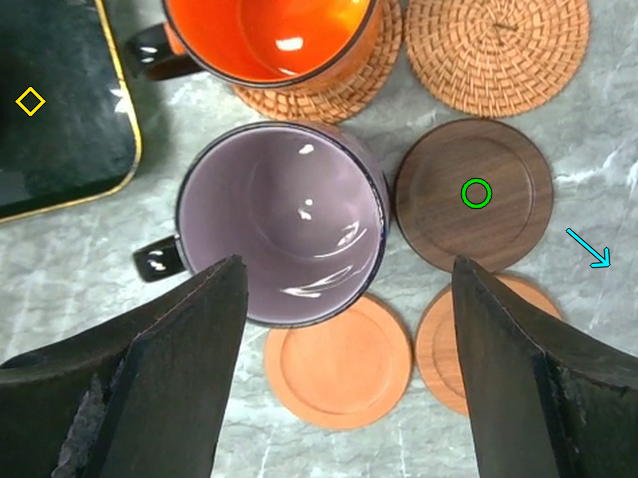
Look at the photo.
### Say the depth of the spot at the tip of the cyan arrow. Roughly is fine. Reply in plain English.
Estimated at 29 centimetres.

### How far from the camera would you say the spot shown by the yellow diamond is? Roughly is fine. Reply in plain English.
I'd estimate 32 centimetres.

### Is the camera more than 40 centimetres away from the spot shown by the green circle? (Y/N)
N

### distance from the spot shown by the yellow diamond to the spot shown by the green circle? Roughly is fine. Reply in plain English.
It's about 27 centimetres.

